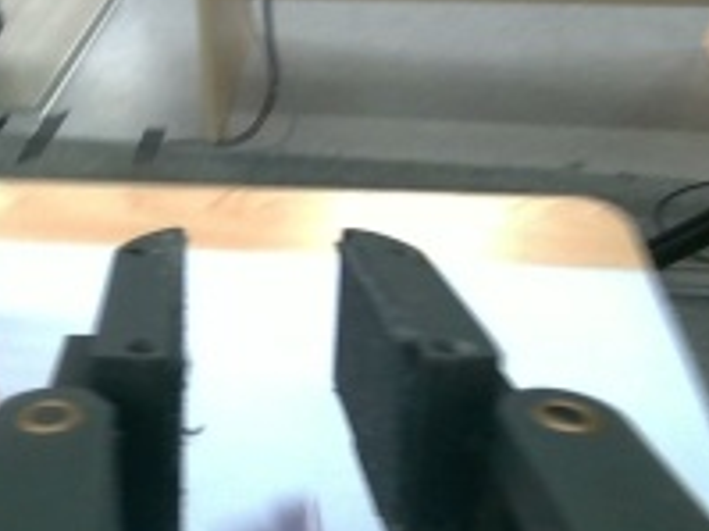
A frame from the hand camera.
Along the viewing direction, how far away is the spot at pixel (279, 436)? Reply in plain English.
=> Somewhere near 0.30m.
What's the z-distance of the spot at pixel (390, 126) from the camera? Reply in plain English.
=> Its depth is about 1.74m.
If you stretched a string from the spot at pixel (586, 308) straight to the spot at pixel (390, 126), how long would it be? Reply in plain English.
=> About 1.42m, straight-line.
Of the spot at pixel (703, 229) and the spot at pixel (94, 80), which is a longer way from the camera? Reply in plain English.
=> The spot at pixel (94, 80).
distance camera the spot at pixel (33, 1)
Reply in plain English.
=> Its depth is about 2.21m.
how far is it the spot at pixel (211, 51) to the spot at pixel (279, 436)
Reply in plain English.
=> Around 1.34m.
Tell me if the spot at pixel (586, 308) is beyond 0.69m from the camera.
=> no
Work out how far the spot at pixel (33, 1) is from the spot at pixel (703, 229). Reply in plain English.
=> Straight line: 1.89m.
